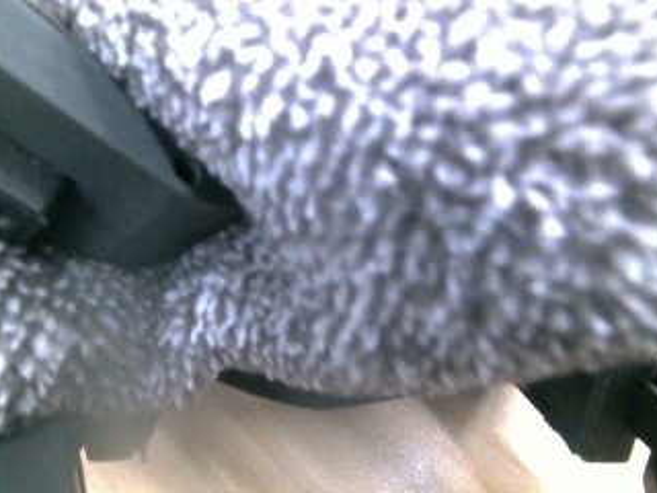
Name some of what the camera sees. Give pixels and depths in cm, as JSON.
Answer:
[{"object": "cloth", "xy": [428, 185], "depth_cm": 3.0}]

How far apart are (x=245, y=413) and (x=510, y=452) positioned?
0.182 ft

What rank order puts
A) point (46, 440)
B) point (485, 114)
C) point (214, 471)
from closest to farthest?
1. point (485, 114)
2. point (46, 440)
3. point (214, 471)

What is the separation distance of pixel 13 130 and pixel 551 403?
3.19 inches

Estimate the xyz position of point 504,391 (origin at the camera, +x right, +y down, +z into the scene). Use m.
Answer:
(0.038, 0.032, 0.101)

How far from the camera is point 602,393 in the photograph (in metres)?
0.065

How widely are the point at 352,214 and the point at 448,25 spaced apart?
14 mm

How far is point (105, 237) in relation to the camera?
41mm

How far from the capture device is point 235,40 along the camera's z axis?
0.032 m

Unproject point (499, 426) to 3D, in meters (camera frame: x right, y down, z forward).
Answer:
(0.036, 0.038, 0.096)

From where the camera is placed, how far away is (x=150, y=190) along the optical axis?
37mm

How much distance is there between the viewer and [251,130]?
3.2 cm

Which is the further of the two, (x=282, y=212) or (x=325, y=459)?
(x=325, y=459)

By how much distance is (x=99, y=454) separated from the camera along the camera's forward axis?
7.1 cm

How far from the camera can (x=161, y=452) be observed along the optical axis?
89mm

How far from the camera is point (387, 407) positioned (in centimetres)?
9.7

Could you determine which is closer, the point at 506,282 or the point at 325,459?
the point at 506,282

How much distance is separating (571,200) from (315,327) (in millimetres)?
21
